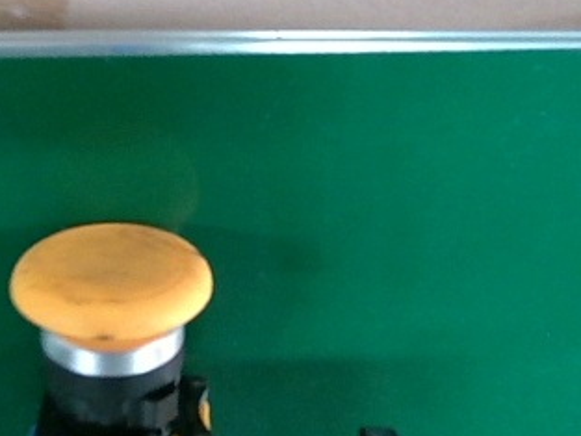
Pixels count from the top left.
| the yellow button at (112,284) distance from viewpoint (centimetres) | 13.8 |
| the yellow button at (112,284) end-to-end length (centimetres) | 4.0 |
